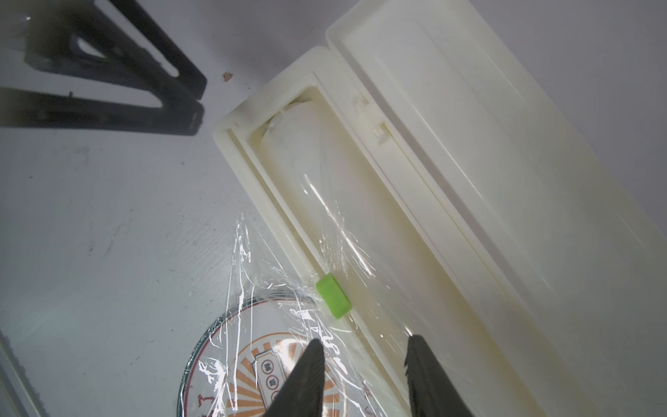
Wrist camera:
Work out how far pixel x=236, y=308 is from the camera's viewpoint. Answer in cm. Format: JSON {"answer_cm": 21.9}
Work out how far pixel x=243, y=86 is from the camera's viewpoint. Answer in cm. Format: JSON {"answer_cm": 23.9}
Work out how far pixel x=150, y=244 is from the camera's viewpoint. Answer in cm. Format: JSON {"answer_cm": 23.4}
